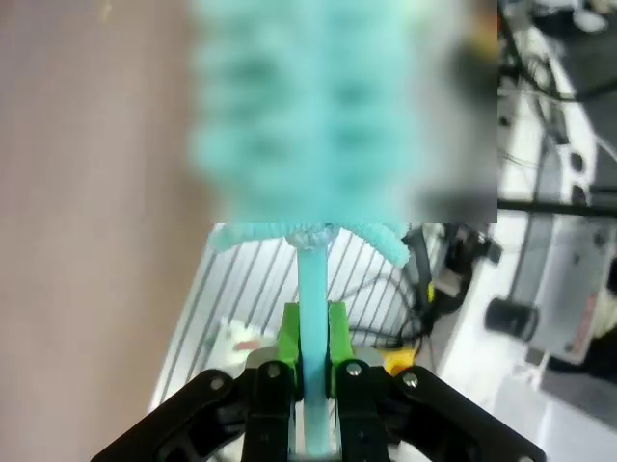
* **the spot at pixel 227,368 depth from viewpoint (centimetres):** 51.3
* **depth reading for the spot at pixel 196,322 (centimetres):** 50.3
* **closer to viewer the spot at pixel 101,412 vs the spot at pixel 310,362:** spot at pixel 310,362
